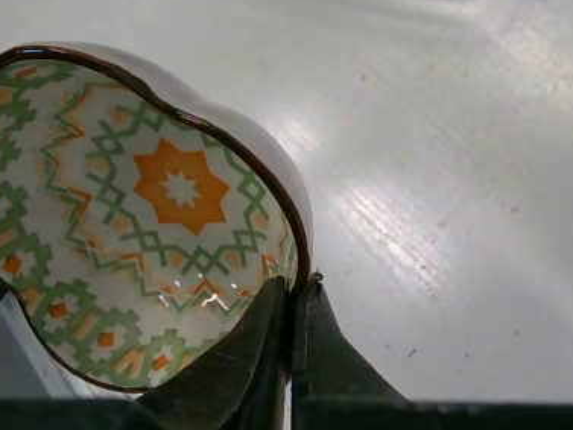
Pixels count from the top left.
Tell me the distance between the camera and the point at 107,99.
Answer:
146 mm
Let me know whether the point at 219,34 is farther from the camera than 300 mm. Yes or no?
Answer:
Yes
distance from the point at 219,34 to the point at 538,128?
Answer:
235 mm
